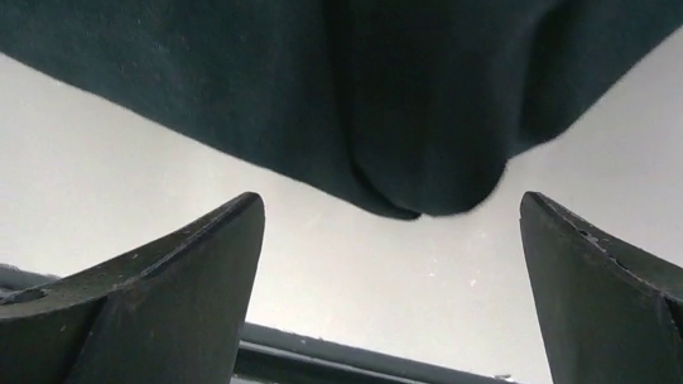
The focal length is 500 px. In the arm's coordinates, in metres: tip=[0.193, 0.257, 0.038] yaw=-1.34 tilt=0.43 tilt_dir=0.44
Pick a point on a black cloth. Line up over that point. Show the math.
Black cloth: at (371, 12)
Spot straight below the gripper: (391, 202)
Offset right in the picture: about -0.004 m
Offset up in the picture: about 0.059 m
Picture right, in the arm's axes = (cos(yaw), sin(yaw)) = (cos(-1.34), sin(-1.34)) = (0.229, -0.973)
Picture up, in the arm's axes = (-sin(yaw), cos(yaw)) = (0.973, 0.229)
Move = offset right * picture right + offset up * picture up = -0.004 * (0.229, -0.973) + 0.059 * (0.973, 0.229) = (0.056, 0.017) m
New position = tip + move = (0.193, 0.257) + (0.056, 0.017) = (0.249, 0.274) m
Distance to move = sqrt(0.056^2 + 0.017^2) = 0.059 m
Lined up before moving (within 0.02 m)? 0.059 >= 0.02, so no
